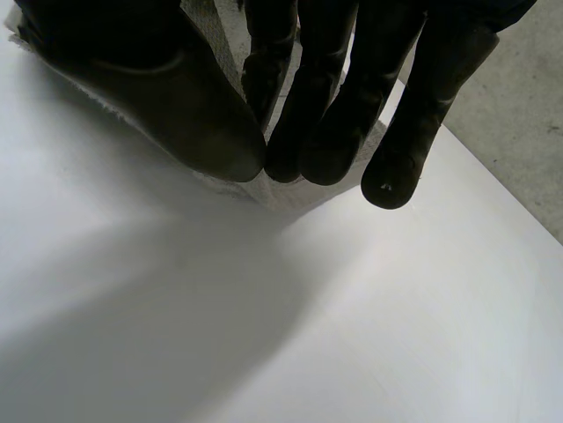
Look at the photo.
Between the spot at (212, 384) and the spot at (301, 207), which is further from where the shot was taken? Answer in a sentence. The spot at (301, 207) is further away.
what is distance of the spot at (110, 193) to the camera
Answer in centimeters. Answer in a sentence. That's 15.6 centimeters.
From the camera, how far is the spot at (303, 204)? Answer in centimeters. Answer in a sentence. The camera is 22.5 centimeters from the spot at (303, 204).
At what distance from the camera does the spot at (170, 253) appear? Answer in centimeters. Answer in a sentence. The camera is 15.4 centimeters from the spot at (170, 253).
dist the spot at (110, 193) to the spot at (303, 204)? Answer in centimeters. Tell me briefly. 11.5 centimeters or so.
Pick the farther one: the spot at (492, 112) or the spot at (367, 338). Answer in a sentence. The farther one is the spot at (492, 112).
